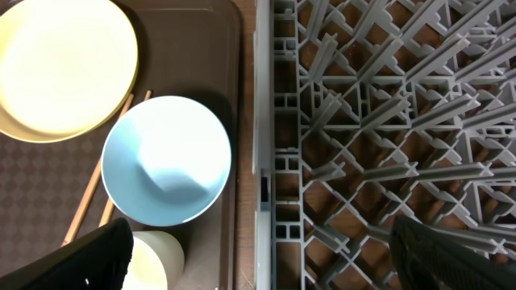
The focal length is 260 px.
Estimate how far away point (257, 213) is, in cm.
18.0
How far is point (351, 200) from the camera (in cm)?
26.5
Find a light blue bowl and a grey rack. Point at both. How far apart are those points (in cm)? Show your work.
Light blue bowl: pixel (167, 151), depth ≈ 28.2 cm
Grey rack: pixel (414, 142), depth ≈ 27.7 cm
Offset in the image plane ≈ 26.5 cm
Depth offset = 28.2 - 27.7 = 0.5 cm
Straight-line distance = √(offset in the image plane² + depth offset²) = √(26.5² + 0.5²) = 26.5 cm
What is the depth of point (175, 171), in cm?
28.0
